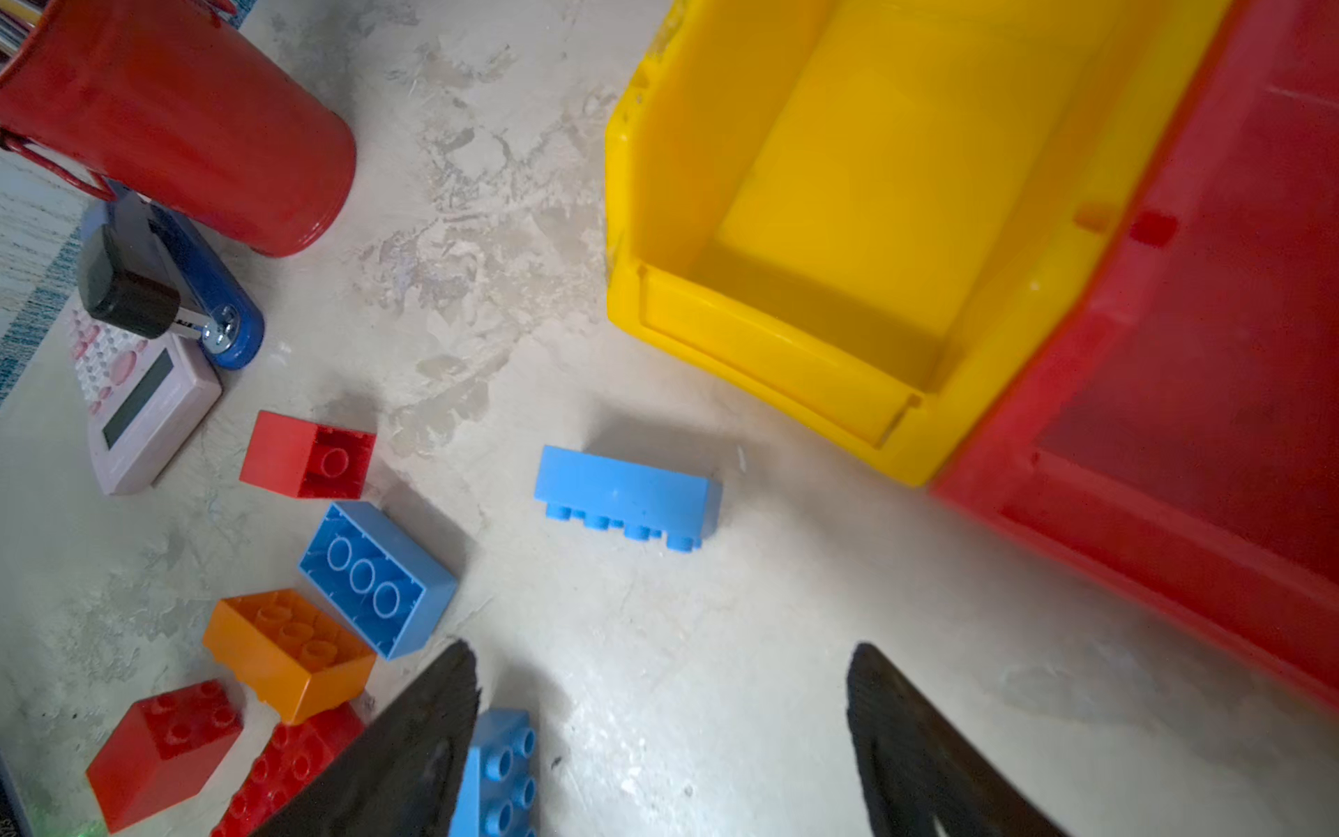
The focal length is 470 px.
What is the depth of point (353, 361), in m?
0.255
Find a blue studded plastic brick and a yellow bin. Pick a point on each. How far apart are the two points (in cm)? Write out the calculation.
Blue studded plastic brick: at (365, 565), depth: about 20.6 cm
Yellow bin: at (876, 167), depth: about 19.3 cm
Offset across the image: about 26.9 cm
Depth offset = 20.6 - 19.3 = 1.3 cm
Straight-line distance = sqrt(offset across the image^2 + depth offset^2) = sqrt(26.9^2 + 1.3^2) = 26.9 cm
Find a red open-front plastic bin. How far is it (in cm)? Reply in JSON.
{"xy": [1151, 457], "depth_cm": 15.0}
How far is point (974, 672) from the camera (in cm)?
15.7
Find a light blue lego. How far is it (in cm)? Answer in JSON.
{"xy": [495, 800], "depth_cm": 16.8}
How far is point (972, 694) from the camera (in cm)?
15.6
